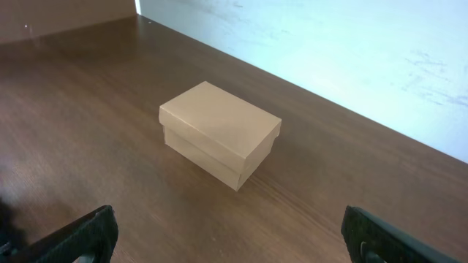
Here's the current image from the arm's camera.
| the box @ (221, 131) along-axis offset from fingertips | 31.0 centimetres |
| fingertip-to-box lateral offset | left by 2.0 centimetres |
